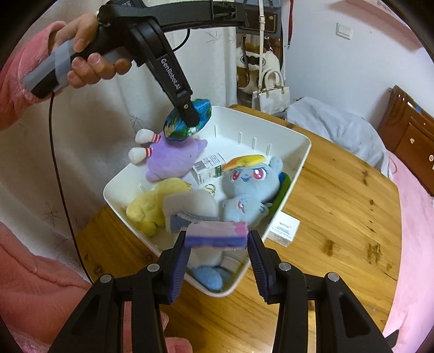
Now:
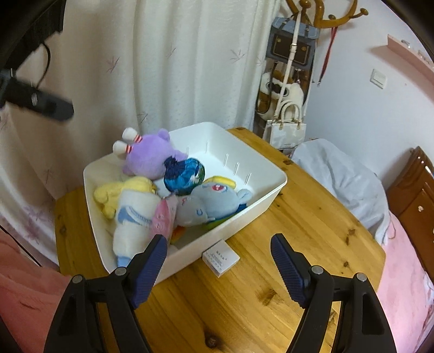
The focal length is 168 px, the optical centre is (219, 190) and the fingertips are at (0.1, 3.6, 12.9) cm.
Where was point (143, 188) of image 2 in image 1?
[181, 188]
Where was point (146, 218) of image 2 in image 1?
[207, 217]
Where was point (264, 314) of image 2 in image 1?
[332, 264]
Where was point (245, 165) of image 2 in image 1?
[262, 138]
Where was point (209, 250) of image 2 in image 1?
[273, 224]
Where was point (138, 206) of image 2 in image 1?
[193, 208]
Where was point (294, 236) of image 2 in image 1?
[326, 189]
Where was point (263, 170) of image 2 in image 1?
[284, 138]
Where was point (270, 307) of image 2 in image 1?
[334, 256]
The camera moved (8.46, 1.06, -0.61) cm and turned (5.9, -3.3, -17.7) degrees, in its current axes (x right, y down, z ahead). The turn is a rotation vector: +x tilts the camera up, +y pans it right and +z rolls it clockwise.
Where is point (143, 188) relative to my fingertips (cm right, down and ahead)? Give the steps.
In image 1: (181, 188)
Lens distortion: too large to triangulate
Depth ≈ 26.4 cm
Right of the camera ≈ -13.0 cm
Down from the camera ≈ -0.3 cm
From the fingertips = (right, down, depth) - fingertips = (-13.0, -0.3, 26.4) - (0.1, 3.6, 12.9) = (-13.1, -3.9, 13.5) cm
Between the fingers? no
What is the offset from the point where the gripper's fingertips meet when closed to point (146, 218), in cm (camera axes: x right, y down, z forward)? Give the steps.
In image 1: (207, 217)
Lens distortion: too large to triangulate
Depth ≈ 21.6 cm
Right of the camera ≈ -10.3 cm
Down from the camera ≈ 3.9 cm
From the fingertips = (right, down, depth) - fingertips = (-10.3, 3.9, 21.6) - (0.1, 3.6, 12.9) = (-10.4, 0.3, 8.7) cm
Between the fingers? no
